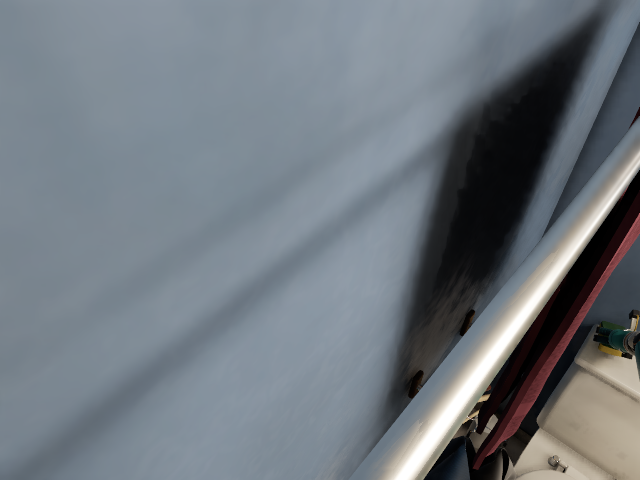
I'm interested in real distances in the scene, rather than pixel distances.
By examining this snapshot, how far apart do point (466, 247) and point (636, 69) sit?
661mm

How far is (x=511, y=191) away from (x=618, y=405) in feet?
3.009

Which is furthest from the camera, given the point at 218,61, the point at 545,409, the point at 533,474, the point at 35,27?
the point at 545,409

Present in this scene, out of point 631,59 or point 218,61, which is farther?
point 631,59

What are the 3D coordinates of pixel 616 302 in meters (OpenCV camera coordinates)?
(0.855, 0.180, 1.457)

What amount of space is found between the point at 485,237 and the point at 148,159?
0.777 m

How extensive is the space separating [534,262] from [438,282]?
57.0 cm

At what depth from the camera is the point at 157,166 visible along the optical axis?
10.18 inches

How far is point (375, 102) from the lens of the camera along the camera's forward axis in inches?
15.55

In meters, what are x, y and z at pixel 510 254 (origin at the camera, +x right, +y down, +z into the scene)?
(0.462, 0.035, 1.225)

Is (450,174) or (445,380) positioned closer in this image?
(445,380)

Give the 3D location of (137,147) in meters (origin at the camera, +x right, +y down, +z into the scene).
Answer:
(-0.088, -0.045, 0.244)

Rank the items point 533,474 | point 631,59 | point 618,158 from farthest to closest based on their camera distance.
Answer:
point 533,474
point 631,59
point 618,158

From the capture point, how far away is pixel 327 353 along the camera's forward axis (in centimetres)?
58.0

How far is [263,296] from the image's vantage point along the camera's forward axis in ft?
1.329

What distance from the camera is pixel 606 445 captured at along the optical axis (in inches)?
60.88

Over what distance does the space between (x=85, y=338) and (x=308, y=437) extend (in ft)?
1.527

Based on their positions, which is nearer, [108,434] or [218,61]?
[218,61]

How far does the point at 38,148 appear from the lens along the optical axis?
20.7 cm

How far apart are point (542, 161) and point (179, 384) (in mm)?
862

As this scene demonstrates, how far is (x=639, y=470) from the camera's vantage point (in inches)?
59.43

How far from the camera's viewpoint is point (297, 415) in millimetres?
602

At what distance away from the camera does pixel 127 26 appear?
8.31 inches
